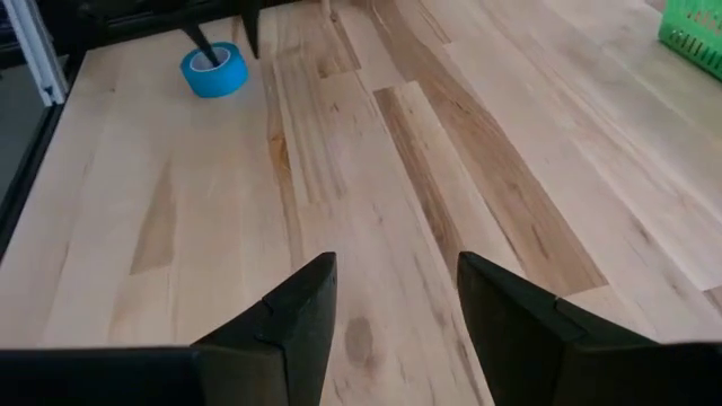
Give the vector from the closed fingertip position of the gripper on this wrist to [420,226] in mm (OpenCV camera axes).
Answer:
(26, -2, 146)

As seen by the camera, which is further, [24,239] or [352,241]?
[24,239]

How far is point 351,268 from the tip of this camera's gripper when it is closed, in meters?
0.136

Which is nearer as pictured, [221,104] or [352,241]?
[352,241]

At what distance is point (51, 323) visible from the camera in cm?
24.1

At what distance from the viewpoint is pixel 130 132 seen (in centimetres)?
35.3

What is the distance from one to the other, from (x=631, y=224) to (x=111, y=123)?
0.462m

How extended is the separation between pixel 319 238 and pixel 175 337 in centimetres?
11.0

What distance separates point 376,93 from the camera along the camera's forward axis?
0.347m

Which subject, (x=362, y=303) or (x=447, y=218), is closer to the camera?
(x=362, y=303)

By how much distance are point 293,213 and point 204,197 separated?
80 millimetres

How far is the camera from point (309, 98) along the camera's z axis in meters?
0.352

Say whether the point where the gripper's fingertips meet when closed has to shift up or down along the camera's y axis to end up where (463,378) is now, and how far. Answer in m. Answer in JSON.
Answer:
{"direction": "down", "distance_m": 0.076}

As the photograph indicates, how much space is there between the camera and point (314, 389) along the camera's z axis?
7.9cm

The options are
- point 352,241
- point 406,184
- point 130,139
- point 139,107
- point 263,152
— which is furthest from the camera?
point 139,107

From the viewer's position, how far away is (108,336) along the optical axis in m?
0.231

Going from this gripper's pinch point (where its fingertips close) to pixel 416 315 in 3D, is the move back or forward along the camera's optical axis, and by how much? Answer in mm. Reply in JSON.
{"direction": "forward", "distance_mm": 110}

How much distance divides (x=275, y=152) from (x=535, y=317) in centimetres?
27.8

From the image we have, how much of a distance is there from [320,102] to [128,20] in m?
0.315

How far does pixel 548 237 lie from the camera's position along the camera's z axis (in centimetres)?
23.9

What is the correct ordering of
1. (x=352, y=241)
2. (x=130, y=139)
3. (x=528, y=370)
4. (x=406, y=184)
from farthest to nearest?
(x=130, y=139), (x=406, y=184), (x=352, y=241), (x=528, y=370)

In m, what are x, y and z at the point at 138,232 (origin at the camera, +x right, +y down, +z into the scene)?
(-0.177, 0.023, 0.278)

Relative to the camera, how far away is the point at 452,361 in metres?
0.201

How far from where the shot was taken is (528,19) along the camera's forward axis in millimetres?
391

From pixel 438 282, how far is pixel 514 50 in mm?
263

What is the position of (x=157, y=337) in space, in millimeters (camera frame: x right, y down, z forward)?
(-133, 85, 227)

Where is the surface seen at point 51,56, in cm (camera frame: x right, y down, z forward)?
(-35.5, -16.4, 40.3)
